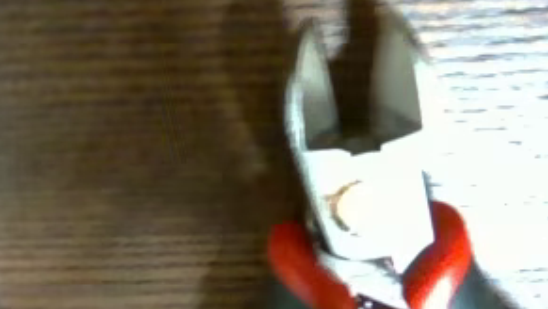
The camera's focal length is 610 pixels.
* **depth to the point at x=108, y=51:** 71 millimeters
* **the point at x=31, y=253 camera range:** 84 millimeters
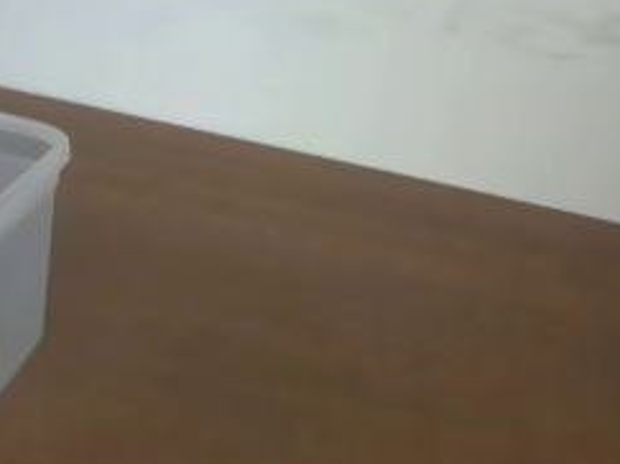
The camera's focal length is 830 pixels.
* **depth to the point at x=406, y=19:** 582 millimeters
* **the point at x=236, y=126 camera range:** 637 millimeters
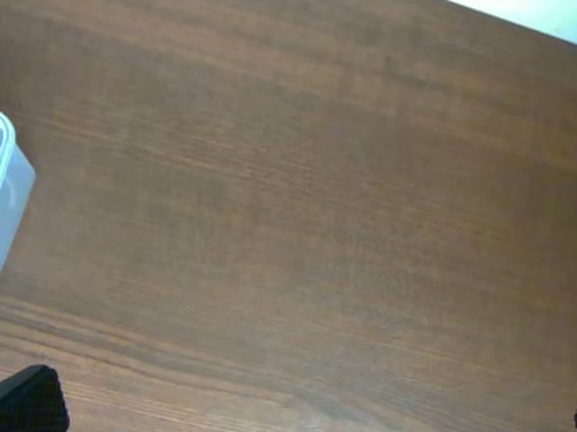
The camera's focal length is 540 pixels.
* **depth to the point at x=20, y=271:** 434 millimeters
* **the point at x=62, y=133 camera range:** 461 millimeters
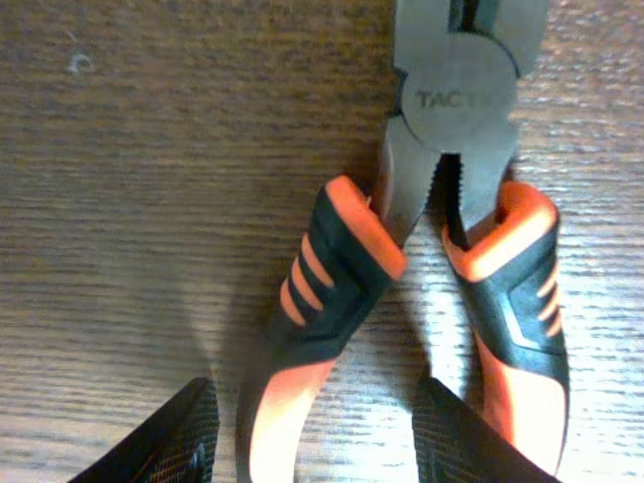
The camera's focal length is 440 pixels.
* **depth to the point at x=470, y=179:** 64 millimeters
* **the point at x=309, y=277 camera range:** 69 millimeters
